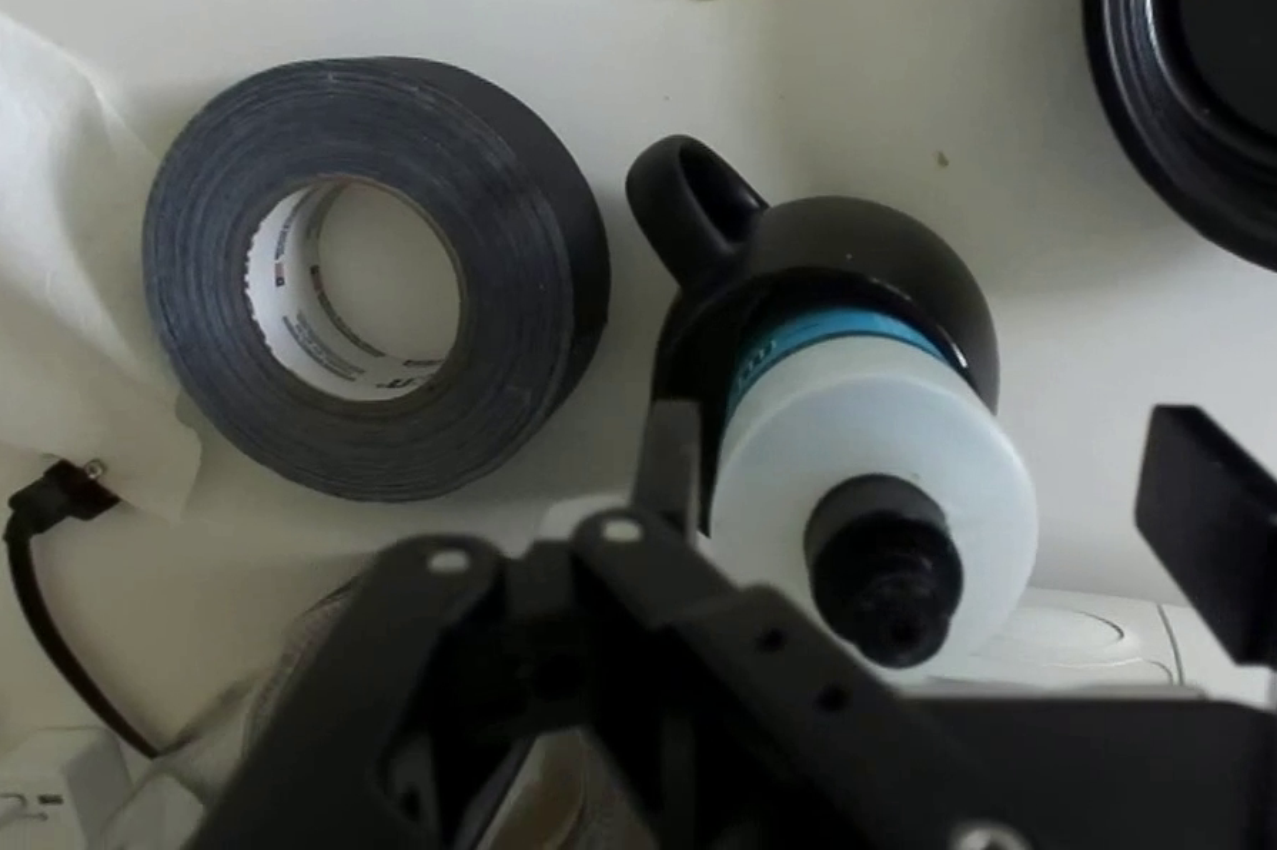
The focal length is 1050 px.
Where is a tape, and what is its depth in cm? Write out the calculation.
Location: (377, 427)
Edges: (146, 280), (608, 280)
Span in pixels = 608 − 146 = 462 px
True span ≈ 16.0 cm
Distance from the camera = focal length × true span ÷ span in pixels = 1050 × 16.0 ÷ 462 = 36.4 cm
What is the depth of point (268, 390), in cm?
36.7
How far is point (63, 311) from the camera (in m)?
0.388
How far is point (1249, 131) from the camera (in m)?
0.340
